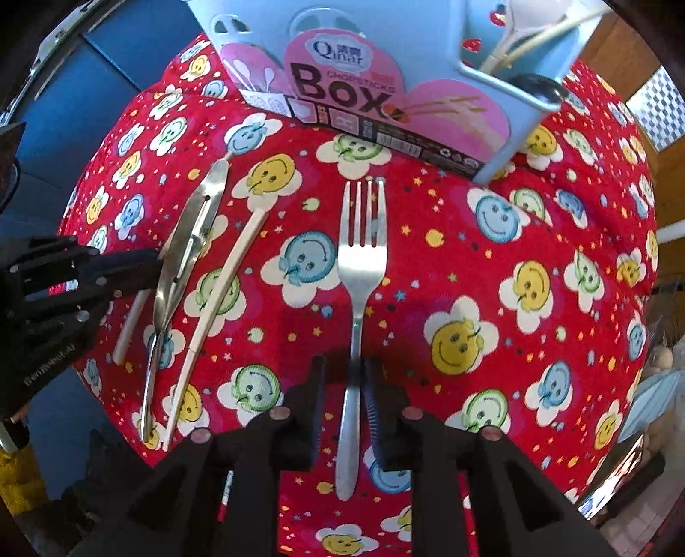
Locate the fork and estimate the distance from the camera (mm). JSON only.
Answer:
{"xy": [362, 253], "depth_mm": 129}

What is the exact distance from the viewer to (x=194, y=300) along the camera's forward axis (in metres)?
0.14

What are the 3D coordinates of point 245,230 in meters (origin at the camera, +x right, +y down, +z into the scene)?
(-0.053, -0.036, 0.132)

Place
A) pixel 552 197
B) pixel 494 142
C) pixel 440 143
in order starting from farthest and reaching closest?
pixel 552 197, pixel 440 143, pixel 494 142

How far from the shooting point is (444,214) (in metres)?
0.13

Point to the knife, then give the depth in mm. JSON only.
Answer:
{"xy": [189, 249], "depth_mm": 139}

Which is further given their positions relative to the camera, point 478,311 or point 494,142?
point 478,311

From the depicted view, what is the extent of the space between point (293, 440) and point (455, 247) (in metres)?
0.11

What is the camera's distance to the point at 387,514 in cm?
11.6

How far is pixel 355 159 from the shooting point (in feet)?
0.44

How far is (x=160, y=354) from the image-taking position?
5.50 inches

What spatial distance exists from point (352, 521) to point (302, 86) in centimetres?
25.1

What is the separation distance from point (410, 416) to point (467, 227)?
100 millimetres

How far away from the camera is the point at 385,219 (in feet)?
0.42

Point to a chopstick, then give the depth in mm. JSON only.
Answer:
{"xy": [227, 274], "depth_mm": 132}

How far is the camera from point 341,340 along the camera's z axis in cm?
12.8

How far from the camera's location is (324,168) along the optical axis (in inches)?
5.33

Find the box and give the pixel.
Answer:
(428,56)

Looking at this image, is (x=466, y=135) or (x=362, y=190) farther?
(x=362, y=190)

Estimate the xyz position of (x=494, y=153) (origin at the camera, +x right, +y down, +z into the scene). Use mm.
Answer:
(75, -72, 100)

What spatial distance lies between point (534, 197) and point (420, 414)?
164 mm
